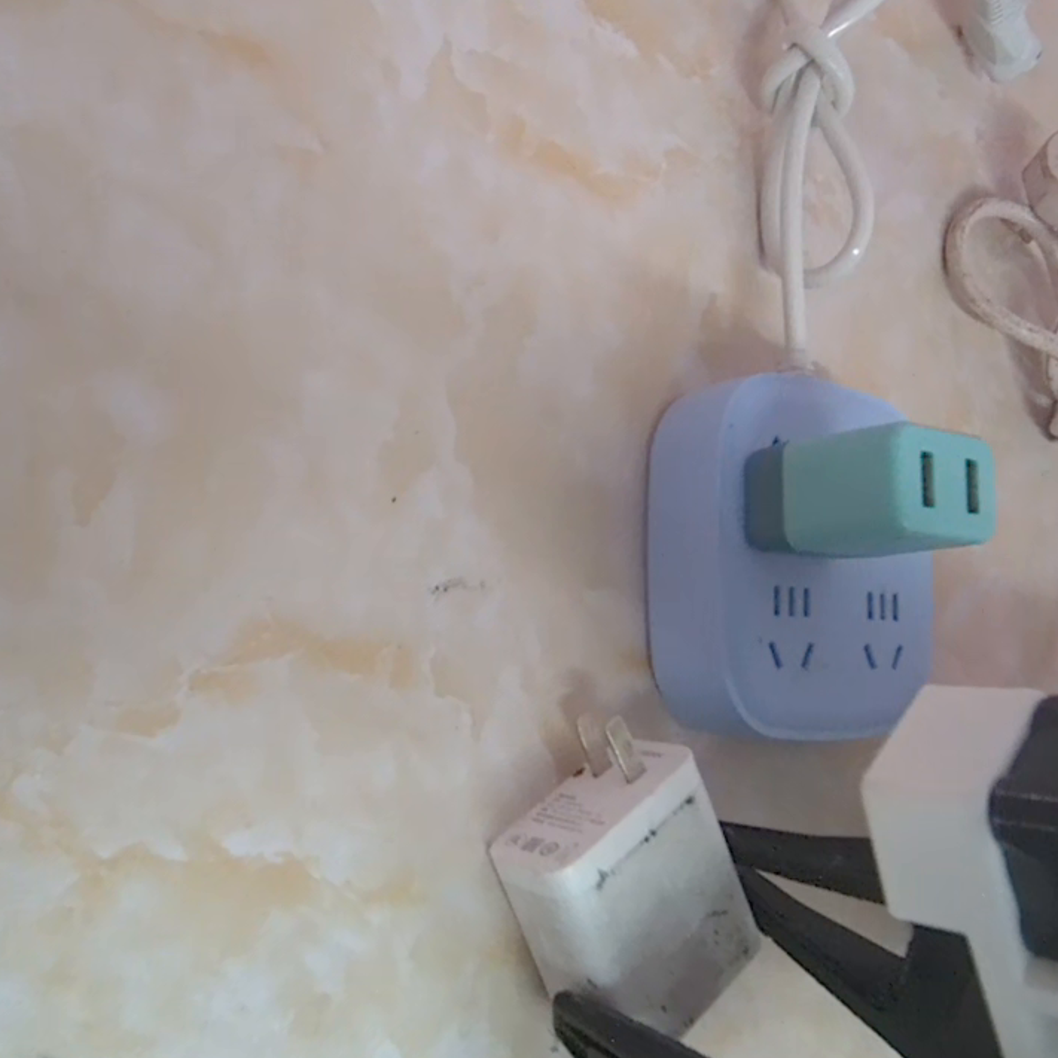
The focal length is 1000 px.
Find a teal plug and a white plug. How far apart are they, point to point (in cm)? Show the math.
Teal plug: at (869, 502), depth ~ 23.9 cm
White plug: at (624, 896), depth ~ 24.0 cm
Offset across the image ~ 10.6 cm
Depth offset = 24.0 - 23.9 = 0.1 cm
Total distance = sqrt(offset across the image**2 + depth offset**2) = sqrt(10.6**2 + 0.1**2) = 10.6 cm
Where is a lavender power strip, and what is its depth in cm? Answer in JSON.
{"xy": [795, 584], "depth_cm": 28.0}
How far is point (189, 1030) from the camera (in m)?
0.215
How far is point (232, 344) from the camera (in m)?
0.229
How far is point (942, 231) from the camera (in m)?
0.384
